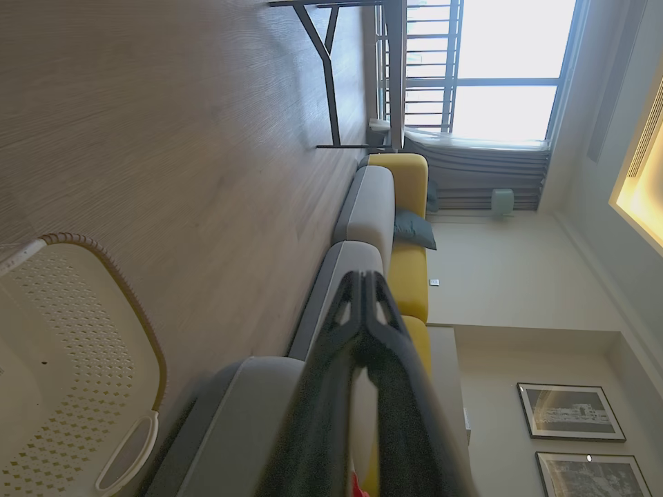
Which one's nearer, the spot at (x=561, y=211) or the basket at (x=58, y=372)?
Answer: The basket at (x=58, y=372) is closest.
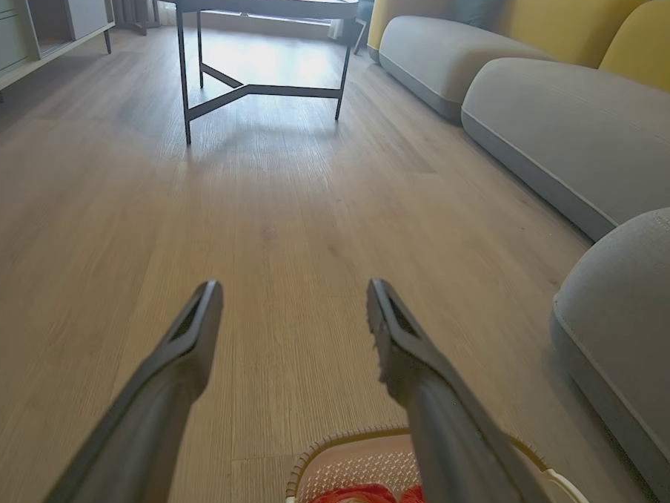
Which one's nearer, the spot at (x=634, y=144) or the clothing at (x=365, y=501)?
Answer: The clothing at (x=365, y=501) is closest.
